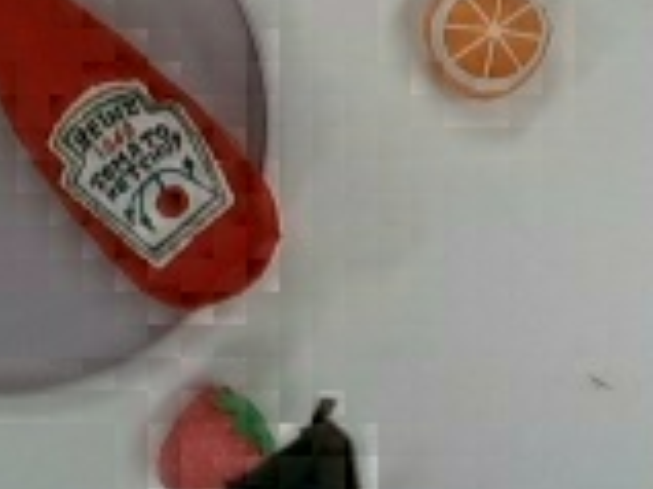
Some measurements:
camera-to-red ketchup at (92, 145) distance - 492mm.
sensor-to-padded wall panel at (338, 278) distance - Padded wall panel not found.
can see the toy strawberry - True.
